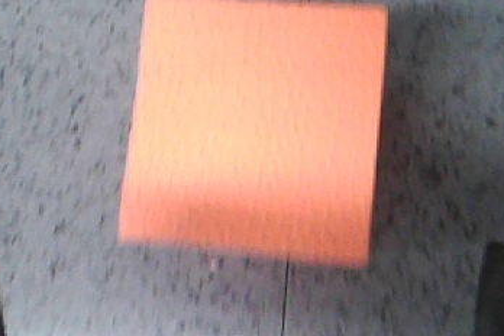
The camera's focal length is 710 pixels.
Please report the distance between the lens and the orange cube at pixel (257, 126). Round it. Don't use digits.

seventeen centimetres

